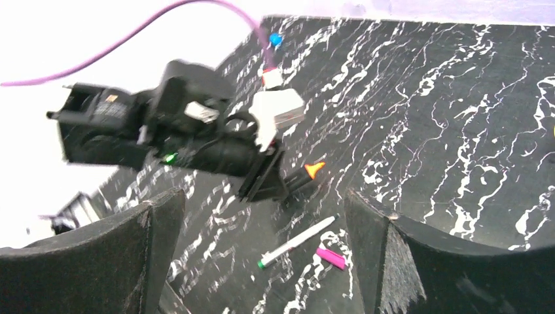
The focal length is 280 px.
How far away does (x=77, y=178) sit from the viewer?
0.70 meters

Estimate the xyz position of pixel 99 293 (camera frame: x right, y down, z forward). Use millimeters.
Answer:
(-49, 37, 77)

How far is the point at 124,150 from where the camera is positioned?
275 mm

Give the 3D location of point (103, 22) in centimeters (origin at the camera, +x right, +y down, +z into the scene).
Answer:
(-39.0, -30.7, 62.6)

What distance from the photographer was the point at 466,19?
1.773 ft

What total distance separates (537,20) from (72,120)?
684 millimetres

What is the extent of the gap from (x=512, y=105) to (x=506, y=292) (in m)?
0.48

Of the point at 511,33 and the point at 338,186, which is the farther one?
the point at 511,33

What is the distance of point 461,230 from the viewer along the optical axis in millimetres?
340

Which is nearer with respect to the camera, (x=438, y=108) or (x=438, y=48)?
(x=438, y=108)

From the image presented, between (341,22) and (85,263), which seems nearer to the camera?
(85,263)

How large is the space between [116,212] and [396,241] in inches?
26.34

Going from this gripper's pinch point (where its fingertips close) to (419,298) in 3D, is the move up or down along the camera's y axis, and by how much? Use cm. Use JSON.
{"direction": "down", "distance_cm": 1.8}

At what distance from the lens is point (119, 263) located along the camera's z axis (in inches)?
3.41

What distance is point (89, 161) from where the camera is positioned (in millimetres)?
274

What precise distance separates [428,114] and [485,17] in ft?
0.80

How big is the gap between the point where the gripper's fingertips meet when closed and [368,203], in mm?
57

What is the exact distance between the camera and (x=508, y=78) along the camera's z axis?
43.6cm

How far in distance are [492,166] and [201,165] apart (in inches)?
14.67

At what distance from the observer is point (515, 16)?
0.49 metres

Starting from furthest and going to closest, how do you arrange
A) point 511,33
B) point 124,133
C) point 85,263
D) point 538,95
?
point 511,33
point 538,95
point 124,133
point 85,263

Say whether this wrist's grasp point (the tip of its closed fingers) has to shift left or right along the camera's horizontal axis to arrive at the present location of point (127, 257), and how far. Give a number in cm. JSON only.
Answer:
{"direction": "left", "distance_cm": 4.1}

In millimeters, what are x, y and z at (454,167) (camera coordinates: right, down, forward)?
(243, 11, 388)

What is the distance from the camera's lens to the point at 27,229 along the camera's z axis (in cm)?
39.1

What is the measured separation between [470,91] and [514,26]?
0.550ft

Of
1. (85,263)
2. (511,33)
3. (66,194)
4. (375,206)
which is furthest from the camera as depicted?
(66,194)

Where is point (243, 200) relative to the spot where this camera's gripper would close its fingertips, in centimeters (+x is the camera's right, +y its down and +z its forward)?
(-3.9, 3.7, 23.3)
